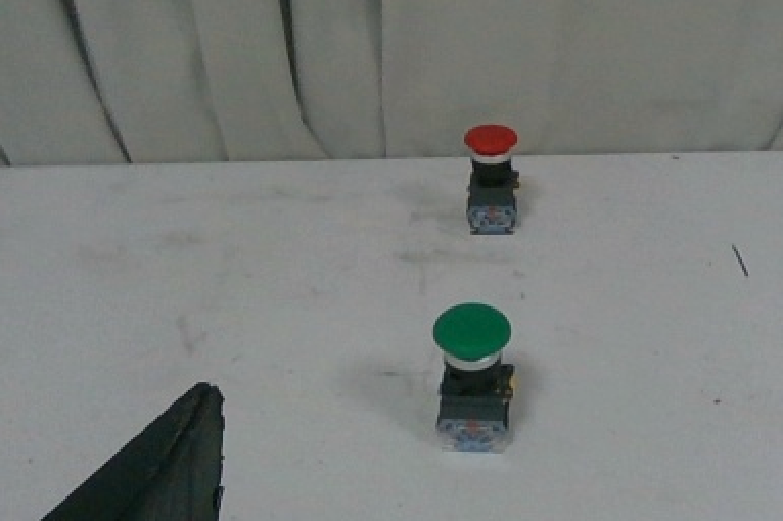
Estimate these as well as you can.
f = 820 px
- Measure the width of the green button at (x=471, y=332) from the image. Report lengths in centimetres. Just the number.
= 3.7
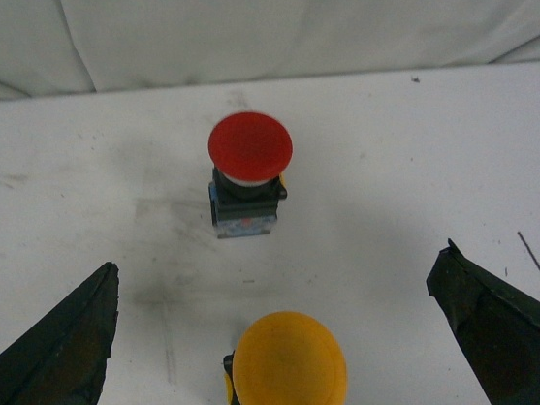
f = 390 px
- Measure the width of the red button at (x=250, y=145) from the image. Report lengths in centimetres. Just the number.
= 3.7
